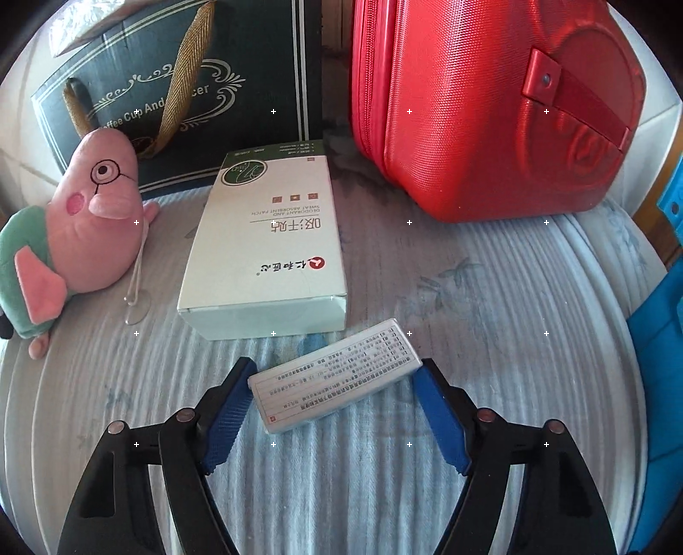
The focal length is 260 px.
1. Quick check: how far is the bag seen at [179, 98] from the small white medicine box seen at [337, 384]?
203 millimetres
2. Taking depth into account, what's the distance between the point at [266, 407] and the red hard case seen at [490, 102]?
165 millimetres
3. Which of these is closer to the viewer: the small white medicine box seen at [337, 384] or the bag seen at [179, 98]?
the small white medicine box
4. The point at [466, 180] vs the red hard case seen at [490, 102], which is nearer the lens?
the red hard case seen at [490, 102]
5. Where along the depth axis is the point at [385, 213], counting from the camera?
180 millimetres
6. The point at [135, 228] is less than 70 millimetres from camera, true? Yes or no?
no
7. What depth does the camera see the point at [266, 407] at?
94 millimetres
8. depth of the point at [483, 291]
146 millimetres
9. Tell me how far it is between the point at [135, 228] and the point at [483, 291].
233 millimetres
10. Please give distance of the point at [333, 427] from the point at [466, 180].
141 millimetres
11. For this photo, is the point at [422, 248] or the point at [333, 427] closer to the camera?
the point at [333, 427]
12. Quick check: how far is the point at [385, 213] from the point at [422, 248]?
39 millimetres
